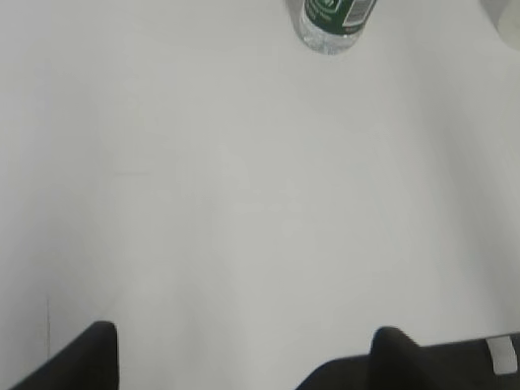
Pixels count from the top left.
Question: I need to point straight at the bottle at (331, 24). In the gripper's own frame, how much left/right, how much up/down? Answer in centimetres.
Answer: 7.3 cm right, then 8.0 cm up

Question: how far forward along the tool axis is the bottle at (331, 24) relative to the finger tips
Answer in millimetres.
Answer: 348 mm

